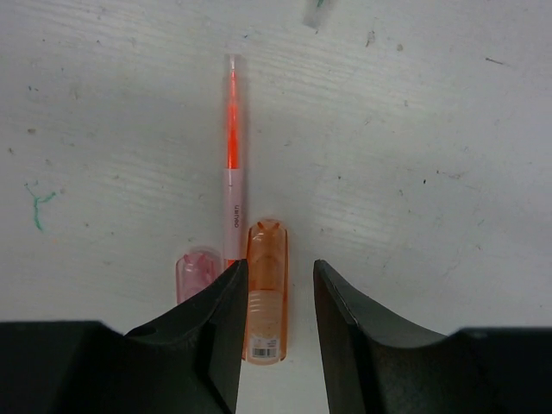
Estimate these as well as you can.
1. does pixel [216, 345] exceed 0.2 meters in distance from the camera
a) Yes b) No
b
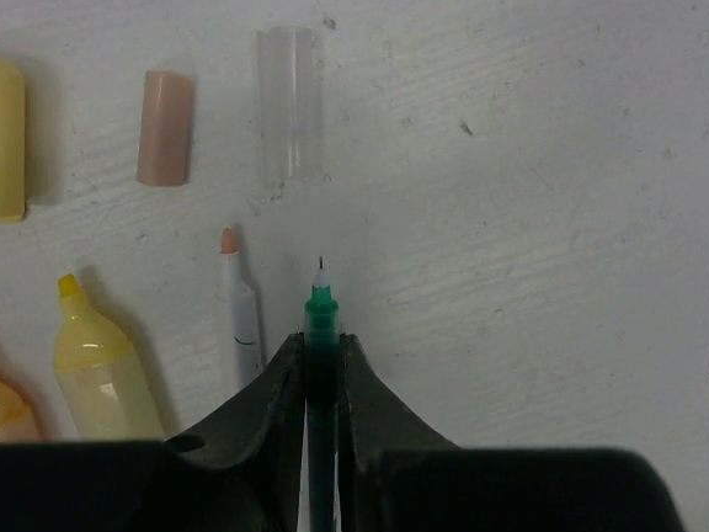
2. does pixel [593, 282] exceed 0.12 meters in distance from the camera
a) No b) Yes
b
